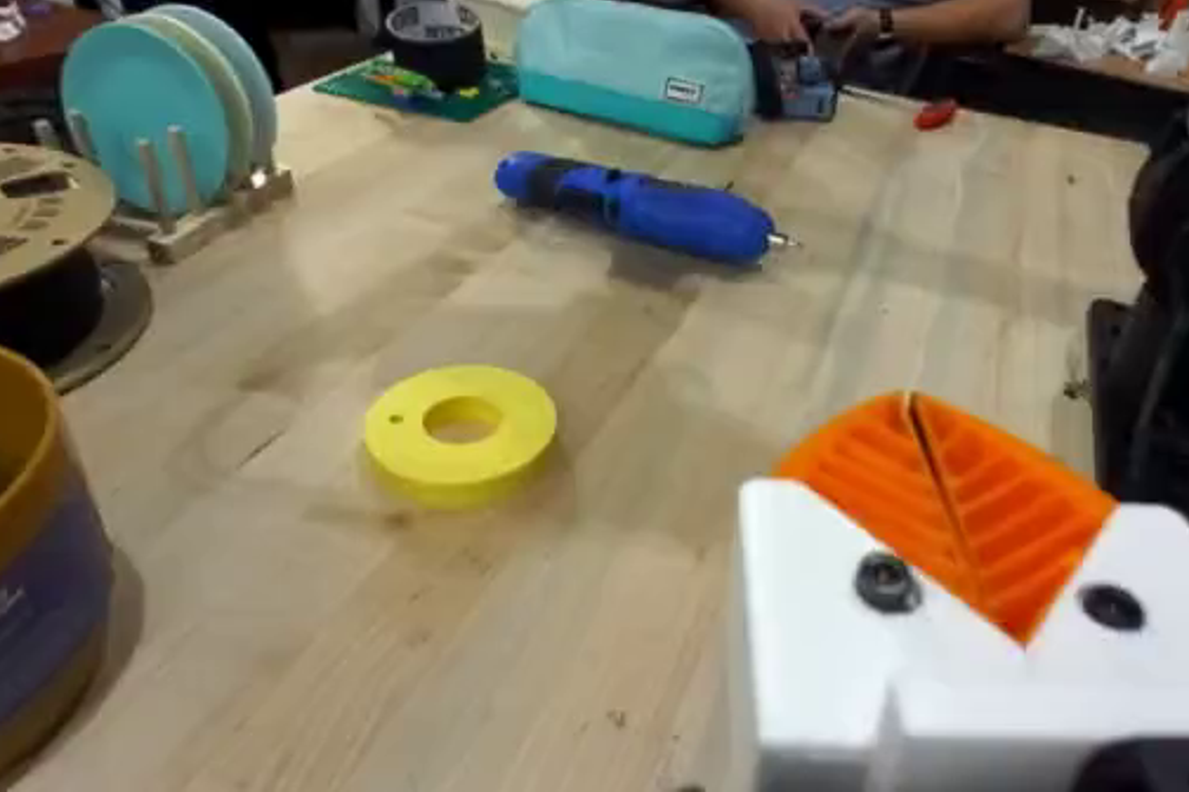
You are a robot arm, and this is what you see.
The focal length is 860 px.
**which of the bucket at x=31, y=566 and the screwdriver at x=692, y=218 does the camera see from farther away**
the screwdriver

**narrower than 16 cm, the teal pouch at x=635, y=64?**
yep

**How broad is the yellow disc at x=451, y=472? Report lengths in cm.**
8.5 cm

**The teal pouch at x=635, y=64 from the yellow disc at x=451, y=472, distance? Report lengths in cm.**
50.0 cm

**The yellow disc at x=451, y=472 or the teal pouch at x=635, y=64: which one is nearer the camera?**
the yellow disc

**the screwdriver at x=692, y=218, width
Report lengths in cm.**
4.3 cm

